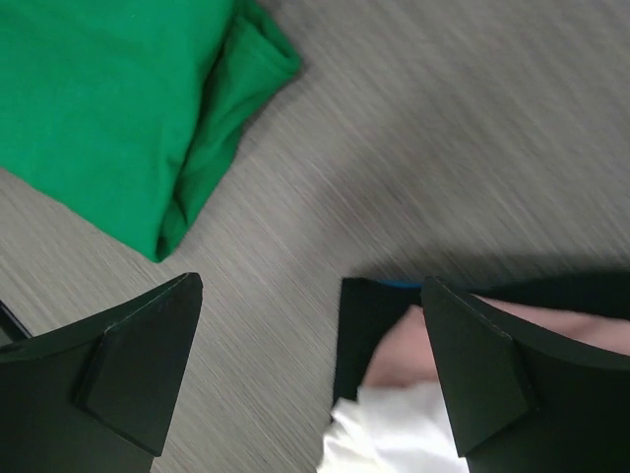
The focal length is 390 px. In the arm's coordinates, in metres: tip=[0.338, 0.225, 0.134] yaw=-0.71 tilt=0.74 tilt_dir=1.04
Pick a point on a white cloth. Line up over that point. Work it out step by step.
White cloth: at (395, 431)
Where the gripper would land: (340, 237)
Offset right in the image ~ 0.036 m
Offset up in the image ~ -0.084 m
Image right, in the arm's axes = (cos(yaw), sin(yaw)) = (cos(-0.71), sin(-0.71)) = (0.758, -0.652)
Image up, in the arm's axes = (-sin(yaw), cos(yaw)) = (0.652, 0.758)
Move = offset right * image right + offset up * image up = 0.036 * (0.758, -0.652) + (-0.084) * (0.652, 0.758) = (-0.027, -0.087) m
New position = tip + move = (0.338, 0.225) + (-0.027, -0.087) = (0.311, 0.138) m
Distance to move = sqrt((-0.027)**2 + (-0.087)**2) = 0.091 m
Lined up before the move (within 0.02 m)? 0.091 >= 0.02, so no
